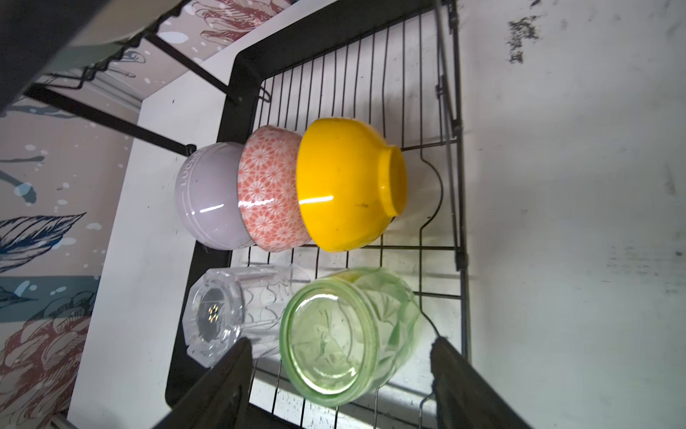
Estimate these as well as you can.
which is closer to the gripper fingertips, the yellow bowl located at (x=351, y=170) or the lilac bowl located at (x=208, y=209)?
The yellow bowl
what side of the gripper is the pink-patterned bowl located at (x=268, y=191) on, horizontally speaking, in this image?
Left
